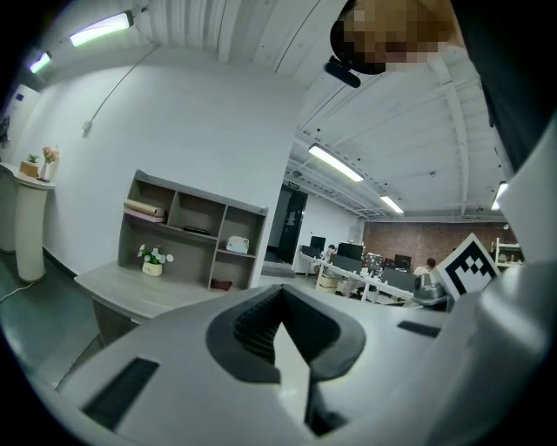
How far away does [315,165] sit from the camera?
2.900 meters

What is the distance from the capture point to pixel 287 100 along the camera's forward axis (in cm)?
101.8

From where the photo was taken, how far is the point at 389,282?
60.62 inches

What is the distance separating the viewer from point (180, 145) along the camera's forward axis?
0.687 metres

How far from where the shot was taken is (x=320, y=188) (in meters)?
4.061

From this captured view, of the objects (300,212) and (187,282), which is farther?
(300,212)

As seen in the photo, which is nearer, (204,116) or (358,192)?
(204,116)

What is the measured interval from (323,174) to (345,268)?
226.6 centimetres

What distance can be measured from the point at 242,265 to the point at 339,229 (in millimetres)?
4769

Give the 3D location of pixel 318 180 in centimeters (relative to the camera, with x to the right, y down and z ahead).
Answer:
(105.1, -111.8, 331.9)

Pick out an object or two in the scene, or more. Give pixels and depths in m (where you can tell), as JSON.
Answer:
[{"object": "desk", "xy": [122, 293]}, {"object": "cubby shelf", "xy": [193, 233], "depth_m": 0.654}, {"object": "flower pot", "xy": [152, 260]}]

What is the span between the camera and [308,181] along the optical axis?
12.377 feet

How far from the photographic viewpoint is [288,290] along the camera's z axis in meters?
0.099

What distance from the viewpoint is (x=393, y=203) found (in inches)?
110.26

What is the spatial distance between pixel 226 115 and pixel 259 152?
15.84 inches

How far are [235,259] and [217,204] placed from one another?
0.392 m

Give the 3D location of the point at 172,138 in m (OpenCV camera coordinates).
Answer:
(-0.733, -0.583, 0.658)

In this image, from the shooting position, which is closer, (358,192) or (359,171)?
(359,171)
